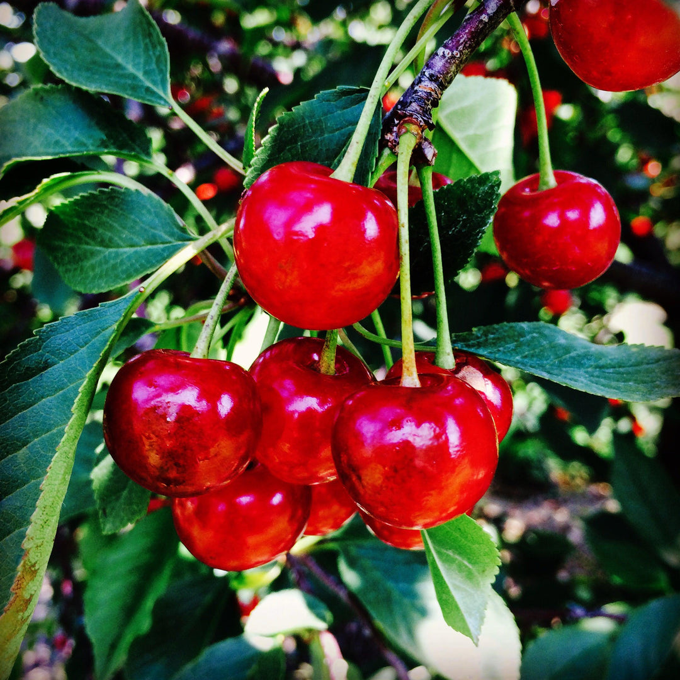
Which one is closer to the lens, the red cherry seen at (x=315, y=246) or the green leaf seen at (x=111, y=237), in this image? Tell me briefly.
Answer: The nearer one is the red cherry.
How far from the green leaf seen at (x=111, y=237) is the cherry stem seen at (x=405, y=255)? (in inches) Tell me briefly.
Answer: Approximately 2.7 inches.
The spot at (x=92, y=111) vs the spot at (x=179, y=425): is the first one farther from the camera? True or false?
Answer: True.
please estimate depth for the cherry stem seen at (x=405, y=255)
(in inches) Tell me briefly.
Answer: Looks like 4.1 inches.
